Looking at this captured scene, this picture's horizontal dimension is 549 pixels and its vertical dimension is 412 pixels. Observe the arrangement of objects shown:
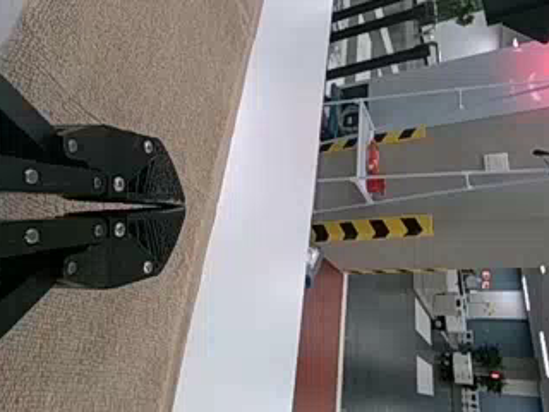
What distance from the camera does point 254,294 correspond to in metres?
0.363

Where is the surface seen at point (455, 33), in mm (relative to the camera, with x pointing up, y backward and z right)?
(4111, -8428, 4311)

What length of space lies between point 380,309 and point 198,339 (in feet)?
13.845

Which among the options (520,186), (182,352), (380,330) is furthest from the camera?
(380,330)

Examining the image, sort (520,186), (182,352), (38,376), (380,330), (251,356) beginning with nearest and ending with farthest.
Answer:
(38,376) < (182,352) < (251,356) < (520,186) < (380,330)

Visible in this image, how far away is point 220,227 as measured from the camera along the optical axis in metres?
0.324

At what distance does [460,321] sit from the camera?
822.5 centimetres

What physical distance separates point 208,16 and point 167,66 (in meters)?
0.080

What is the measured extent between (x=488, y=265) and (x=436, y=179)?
2.644 ft

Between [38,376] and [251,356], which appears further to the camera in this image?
[251,356]

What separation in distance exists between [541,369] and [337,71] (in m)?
12.818

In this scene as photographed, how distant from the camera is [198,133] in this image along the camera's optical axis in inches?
11.59

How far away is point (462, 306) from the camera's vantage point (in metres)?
8.675

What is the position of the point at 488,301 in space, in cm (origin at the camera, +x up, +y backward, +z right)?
(-316.9, -1170.7, 709.6)

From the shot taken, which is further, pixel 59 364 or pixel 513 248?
pixel 513 248

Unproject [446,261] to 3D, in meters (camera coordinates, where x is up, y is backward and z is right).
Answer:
(-0.380, -2.431, 1.175)

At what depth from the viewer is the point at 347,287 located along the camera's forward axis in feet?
10.471

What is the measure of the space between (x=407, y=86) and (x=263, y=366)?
2.543 metres

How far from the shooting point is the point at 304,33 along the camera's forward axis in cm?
53.3

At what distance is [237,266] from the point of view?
0.343 metres

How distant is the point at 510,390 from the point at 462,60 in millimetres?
12879

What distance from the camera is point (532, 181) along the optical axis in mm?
1750
